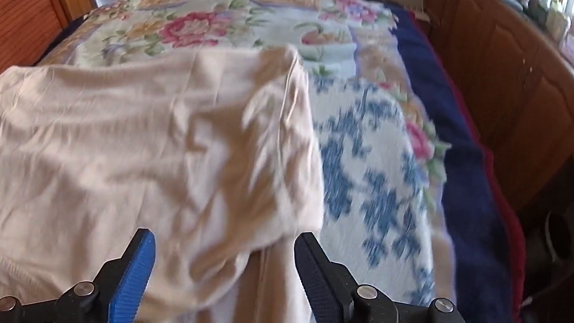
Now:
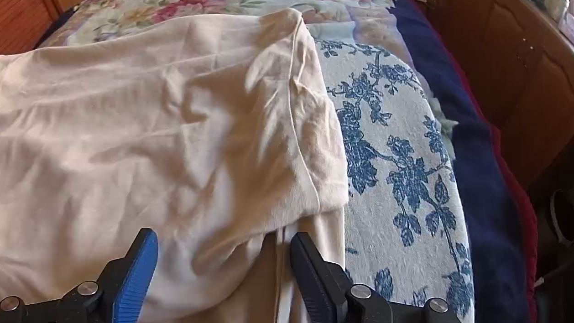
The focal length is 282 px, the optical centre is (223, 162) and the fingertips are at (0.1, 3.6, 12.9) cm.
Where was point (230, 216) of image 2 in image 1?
[223, 235]
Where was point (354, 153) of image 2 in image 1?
[333, 184]
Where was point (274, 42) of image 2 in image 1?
[270, 81]
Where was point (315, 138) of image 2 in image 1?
[297, 172]
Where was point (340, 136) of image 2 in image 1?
[320, 170]
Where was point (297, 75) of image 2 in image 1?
[288, 114]
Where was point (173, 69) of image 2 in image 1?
[180, 101]
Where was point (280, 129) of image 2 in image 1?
[269, 163]
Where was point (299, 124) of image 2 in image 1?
[285, 159]
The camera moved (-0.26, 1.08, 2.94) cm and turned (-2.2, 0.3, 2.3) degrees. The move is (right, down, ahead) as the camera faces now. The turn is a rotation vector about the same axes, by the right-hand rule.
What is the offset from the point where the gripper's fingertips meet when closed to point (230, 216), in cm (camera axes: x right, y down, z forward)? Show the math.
In image 1: (223, 235)
Lens distortion: small
Without the rotation = (223, 235) rotated by (2.2, -0.3, -2.3) degrees = (224, 224)
Disparity in y = 224 - 216 = 8 px, too small to triangulate
Estimated depth ≈ 12.8 cm
Right of the camera = (x - centre x) * depth / focal length = (230 - 223) * 12.8 / 282 = 0.3 cm
Down from the camera = (y - centre y) * depth / focal length = (216 - 162) * 12.8 / 282 = 2.5 cm
Offset = (right, down, depth) - fingertips = (0.3, 2.5, 12.8) - (0.1, 3.6, 12.9) = (0.2, -1.1, -0.1) cm
Would closing now pinch that exact spot? maybe
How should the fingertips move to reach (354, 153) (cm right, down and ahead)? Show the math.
In image 1: (333, 184)
Lens distortion: too large to triangulate
Estimated depth ≈ 15.4 cm
Right of the camera ≈ 7.8 cm
Down from the camera ≈ -0.5 cm
Offset = (right, down, depth) - fingertips = (7.8, -0.5, 15.4) - (0.1, 3.6, 12.9) = (7.7, -4.1, 2.5) cm
Would closing now pinch that exact spot? no
